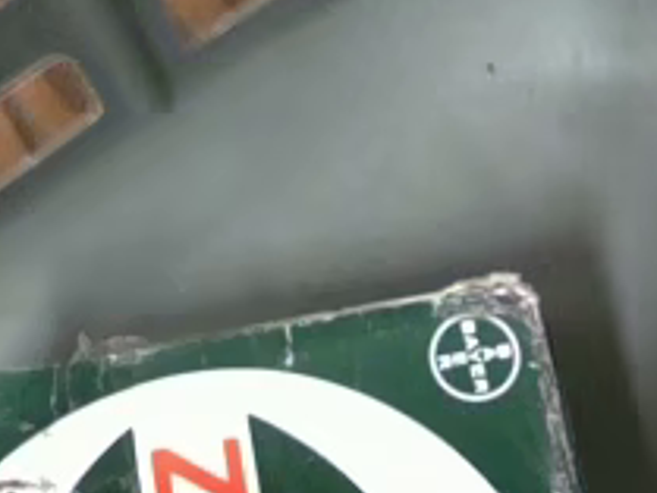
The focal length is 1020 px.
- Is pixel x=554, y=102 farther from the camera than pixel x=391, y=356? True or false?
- True.
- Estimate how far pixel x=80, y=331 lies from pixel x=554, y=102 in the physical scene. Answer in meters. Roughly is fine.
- ~0.06 meters.
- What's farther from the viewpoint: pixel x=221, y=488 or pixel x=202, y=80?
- Pixel x=202, y=80.
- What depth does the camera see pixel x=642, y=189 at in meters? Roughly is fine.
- ~0.11 meters.
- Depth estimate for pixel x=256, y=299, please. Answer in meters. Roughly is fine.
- ~0.11 meters.
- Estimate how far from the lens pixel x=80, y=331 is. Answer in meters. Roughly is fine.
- ~0.11 meters.
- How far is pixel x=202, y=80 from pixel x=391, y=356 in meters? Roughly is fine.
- ~0.04 meters.
